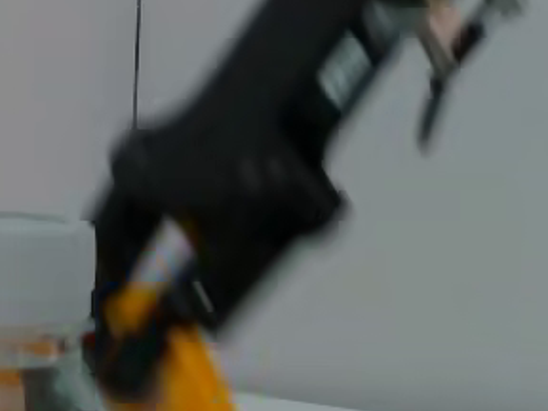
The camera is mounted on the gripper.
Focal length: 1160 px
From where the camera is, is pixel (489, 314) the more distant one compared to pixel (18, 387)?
yep

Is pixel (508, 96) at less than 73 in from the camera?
yep

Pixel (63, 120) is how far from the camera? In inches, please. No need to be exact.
around 33 in

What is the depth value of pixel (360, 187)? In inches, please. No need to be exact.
around 33 in

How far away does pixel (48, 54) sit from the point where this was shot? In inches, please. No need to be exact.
around 32 in

